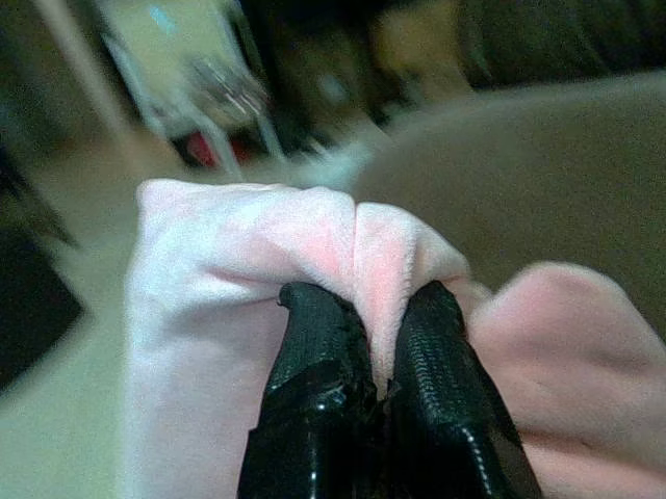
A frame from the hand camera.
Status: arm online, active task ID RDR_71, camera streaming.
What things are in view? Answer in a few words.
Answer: pink fabric, black gripper fingers, brownish rounded surface, blurry background furniture
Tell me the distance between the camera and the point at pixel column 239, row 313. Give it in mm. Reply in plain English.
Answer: That's 107mm.
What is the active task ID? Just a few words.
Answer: RDR_71
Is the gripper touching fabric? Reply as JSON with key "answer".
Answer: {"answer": "yes"}
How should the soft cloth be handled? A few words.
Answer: Pinch a fold and lift gently
